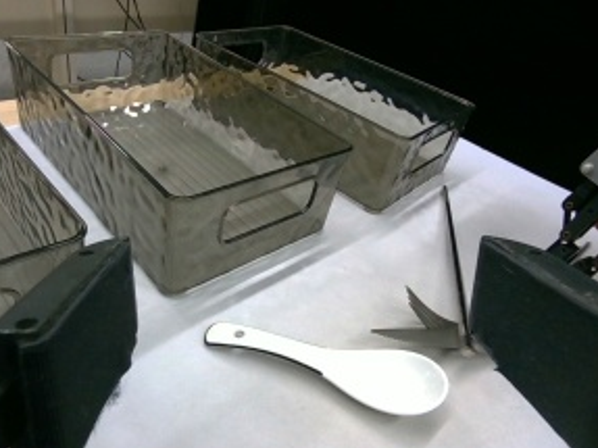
**Question:** If you measured straight from the fork at (432, 317) to the white spoon at (349, 371) with a ruler, what would you get?
**Answer:** ~8.0 cm

**Question:** Find the depth of the fork at (432, 317).
**Answer:** ~30.3 cm

**Question:** Assess if the point at (299, 371) is at a larger distance from the camera than the point at (309, 48). Return a boolean.
**Answer:** false

**Question:** Looking at this photo, what's the depth of the point at (290, 157)?
**Answer:** ~38.0 cm

**Question:** Who is nearer to the camera, the point at (321, 46) or the white spoon at (349, 371)?
**Answer:** the white spoon at (349, 371)

